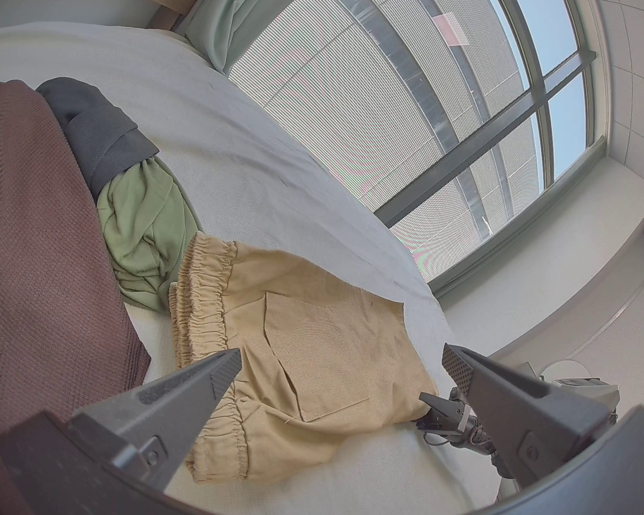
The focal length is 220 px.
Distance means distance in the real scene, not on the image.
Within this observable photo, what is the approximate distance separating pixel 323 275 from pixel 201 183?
20.5 cm

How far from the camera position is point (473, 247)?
1774 mm

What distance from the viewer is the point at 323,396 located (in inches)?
6.38

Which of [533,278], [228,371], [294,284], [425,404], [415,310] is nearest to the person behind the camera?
[228,371]

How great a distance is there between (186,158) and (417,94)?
50.05 inches

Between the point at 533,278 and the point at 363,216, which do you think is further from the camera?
the point at 533,278

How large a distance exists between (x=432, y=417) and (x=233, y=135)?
0.66 m

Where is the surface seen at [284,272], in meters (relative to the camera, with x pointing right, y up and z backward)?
(-0.036, -0.014, -0.210)

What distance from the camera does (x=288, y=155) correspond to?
25.97 inches

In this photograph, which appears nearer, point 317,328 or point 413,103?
point 317,328

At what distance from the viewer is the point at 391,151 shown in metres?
1.20

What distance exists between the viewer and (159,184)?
16.2 cm

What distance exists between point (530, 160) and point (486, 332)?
1537 millimetres

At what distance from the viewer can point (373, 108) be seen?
3.306 feet

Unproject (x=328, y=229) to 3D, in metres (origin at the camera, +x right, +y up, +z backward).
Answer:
(0.014, 0.068, -0.524)

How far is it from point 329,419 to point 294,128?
1.21 metres

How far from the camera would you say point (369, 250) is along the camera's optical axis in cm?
71.2

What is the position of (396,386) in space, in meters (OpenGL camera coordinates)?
(0.095, -0.171, -0.251)

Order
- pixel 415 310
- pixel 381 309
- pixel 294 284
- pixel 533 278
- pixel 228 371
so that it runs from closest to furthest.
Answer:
pixel 228 371 → pixel 294 284 → pixel 381 309 → pixel 415 310 → pixel 533 278

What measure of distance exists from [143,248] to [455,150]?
1.59 m

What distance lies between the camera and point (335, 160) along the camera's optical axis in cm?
119.5

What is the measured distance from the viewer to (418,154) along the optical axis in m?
1.22

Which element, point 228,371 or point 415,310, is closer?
point 228,371
